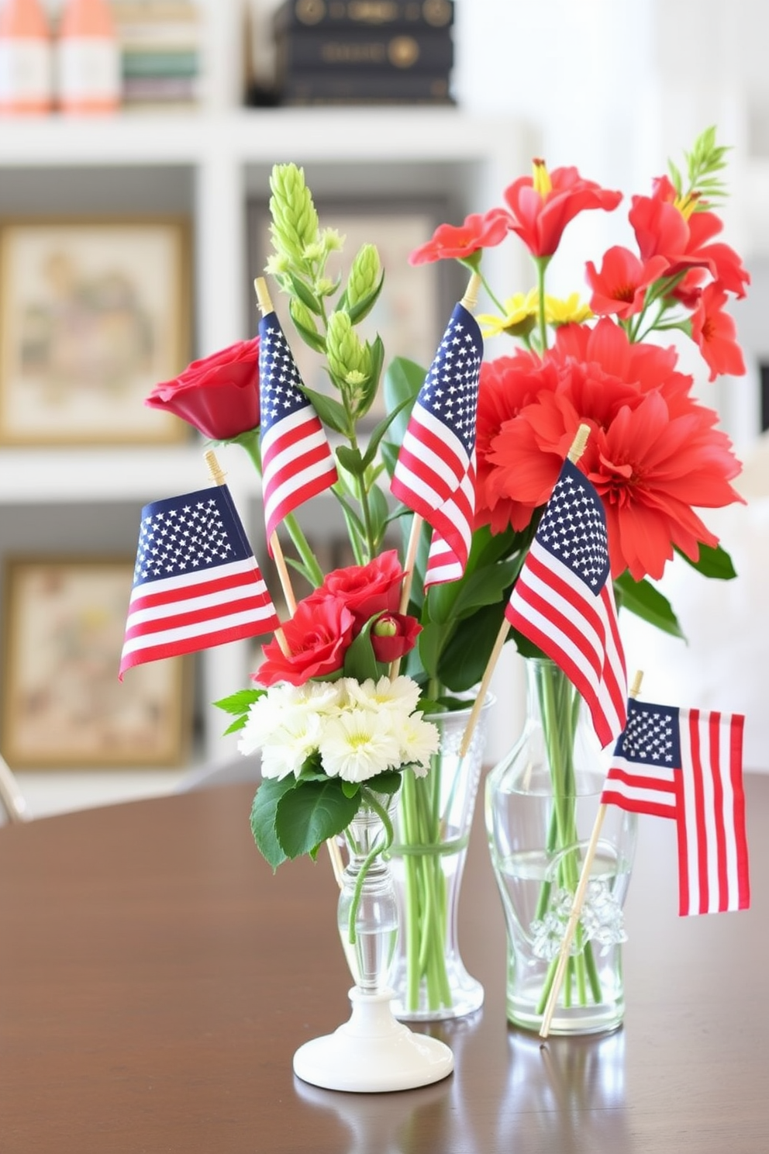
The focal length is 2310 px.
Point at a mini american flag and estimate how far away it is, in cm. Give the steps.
Location: (574, 599)
Edge pixels: (565, 461), (602, 744)
Span in pixels = sqrt((602 - 565)^2 + (744 - 461)^2) = 285 px
Real span: about 14.3 cm
Depth = focal length * real span / span in pixels = 2310 * 14.3 / 285 = 115.9 cm
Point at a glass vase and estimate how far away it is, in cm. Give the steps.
Location: (555, 858)
Edge pixels: (544, 658), (572, 1032)
Span in pixels = sqrt((572 - 544)^2 + (1032 - 658)^2) = 375 px
Real span: about 19.9 cm
Depth = focal length * real span / span in pixels = 2310 * 19.9 / 375 = 122.6 cm
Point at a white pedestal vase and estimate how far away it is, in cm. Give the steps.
Location: (370, 995)
Edge pixels: (368, 794), (373, 1092)
Span in pixels = sqrt((373 - 368)^2 + (1092 - 794)^2) = 298 px
Real span: about 14.9 cm
Depth = focal length * real span / span in pixels = 2310 * 14.9 / 298 = 115.5 cm
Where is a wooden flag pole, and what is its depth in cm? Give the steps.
Location: (418, 518)
Edge pixels: (390, 678), (476, 272)
Span in pixels = sqrt((476 - 390)^2 + (678 - 272)^2) = 415 px
Real span: about 21.1 cm
Depth = focal length * real span / span in pixels = 2310 * 21.1 / 415 = 117.4 cm
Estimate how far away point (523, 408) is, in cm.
118.2
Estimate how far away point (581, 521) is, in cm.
114.5
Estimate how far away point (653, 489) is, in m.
1.168
